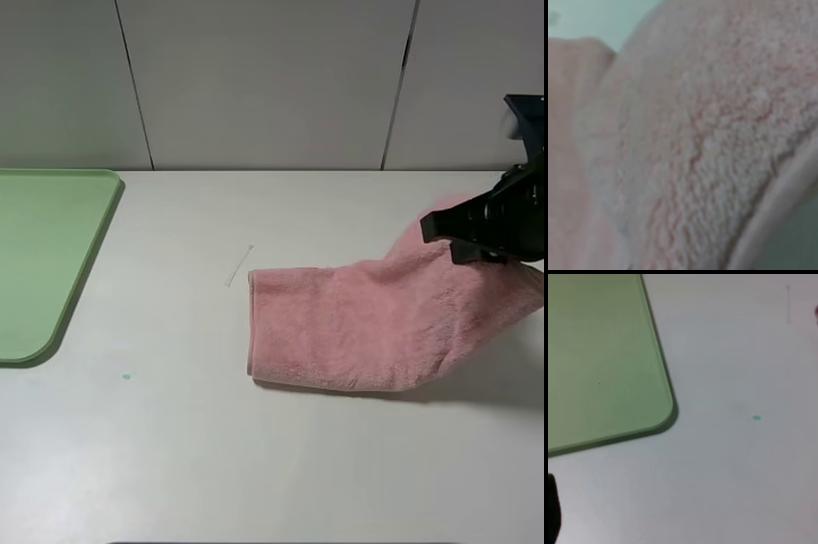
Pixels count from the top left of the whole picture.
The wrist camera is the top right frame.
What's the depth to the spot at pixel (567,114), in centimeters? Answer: 26.3
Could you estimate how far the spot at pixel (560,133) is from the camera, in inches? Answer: 10.3
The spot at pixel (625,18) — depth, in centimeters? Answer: 27.6
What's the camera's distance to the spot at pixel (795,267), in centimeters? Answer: 24.9
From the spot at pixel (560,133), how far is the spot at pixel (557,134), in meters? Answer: 0.002
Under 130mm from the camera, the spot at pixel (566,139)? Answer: No
